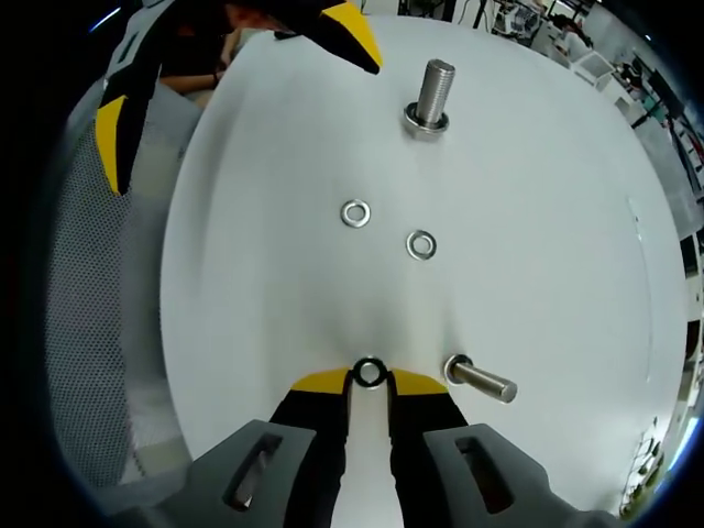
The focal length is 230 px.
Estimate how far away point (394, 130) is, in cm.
16.3
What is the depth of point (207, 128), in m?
0.177
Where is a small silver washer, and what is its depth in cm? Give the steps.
Position in the image: (353, 204)
Edge pixels: (341, 213), (370, 213)
Apparent span = 370 - 341 = 29 px
Real span ≈ 1.8 cm
Depth = focal length * real span / apparent span = 230 * 1.8 / 29 = 14.3 cm
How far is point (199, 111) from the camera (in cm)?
18.5
